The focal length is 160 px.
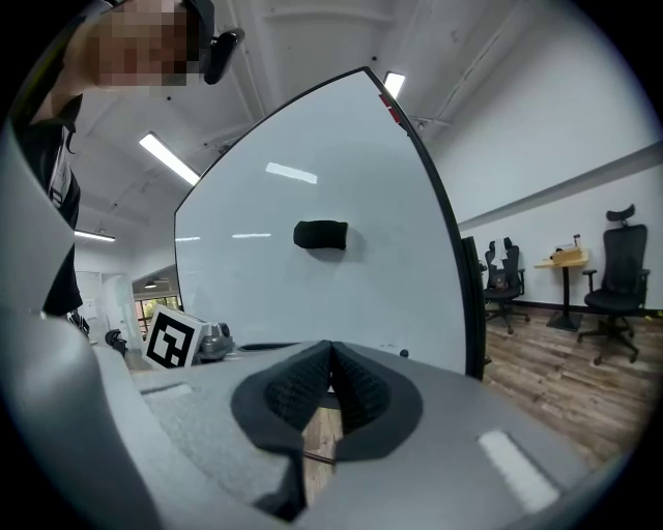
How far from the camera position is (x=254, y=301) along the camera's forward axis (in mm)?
427

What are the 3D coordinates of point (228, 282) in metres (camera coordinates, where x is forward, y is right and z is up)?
(0.475, -0.355, -0.063)

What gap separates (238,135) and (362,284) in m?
3.23

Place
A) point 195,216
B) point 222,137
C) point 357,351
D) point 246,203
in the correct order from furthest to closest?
point 222,137
point 195,216
point 246,203
point 357,351

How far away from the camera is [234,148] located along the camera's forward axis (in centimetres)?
48.1

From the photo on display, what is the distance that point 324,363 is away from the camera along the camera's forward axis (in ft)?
0.31

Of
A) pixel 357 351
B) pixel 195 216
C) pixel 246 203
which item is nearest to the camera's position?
pixel 357 351

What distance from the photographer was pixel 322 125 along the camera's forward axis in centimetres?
34.2

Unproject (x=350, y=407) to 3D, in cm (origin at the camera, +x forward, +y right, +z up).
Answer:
(7.7, 1.1, -9.0)

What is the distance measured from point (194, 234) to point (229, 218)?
0.31 meters

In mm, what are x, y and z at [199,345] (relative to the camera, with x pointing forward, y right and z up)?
(122, -138, -85)

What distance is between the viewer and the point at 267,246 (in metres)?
0.40

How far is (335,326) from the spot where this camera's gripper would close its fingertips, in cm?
24.5

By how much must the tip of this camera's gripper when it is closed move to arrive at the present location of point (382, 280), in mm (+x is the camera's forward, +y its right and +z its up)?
(193, 106, 20)

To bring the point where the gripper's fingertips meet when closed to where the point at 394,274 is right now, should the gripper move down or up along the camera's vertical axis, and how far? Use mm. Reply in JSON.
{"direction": "up", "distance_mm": 31}

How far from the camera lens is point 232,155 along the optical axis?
48.1cm

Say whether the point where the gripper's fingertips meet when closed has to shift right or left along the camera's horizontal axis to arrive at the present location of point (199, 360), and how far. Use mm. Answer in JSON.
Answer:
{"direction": "left", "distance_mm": 128}

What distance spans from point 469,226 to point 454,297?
3145mm

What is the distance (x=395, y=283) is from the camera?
11.47 inches

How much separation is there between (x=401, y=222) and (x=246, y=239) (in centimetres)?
42.4

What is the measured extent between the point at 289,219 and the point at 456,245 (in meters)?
0.37

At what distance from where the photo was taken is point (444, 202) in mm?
251

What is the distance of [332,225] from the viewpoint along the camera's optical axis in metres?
0.29

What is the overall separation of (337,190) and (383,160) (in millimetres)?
122

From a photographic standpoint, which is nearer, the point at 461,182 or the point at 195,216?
the point at 195,216

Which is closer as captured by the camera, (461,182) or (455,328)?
(455,328)
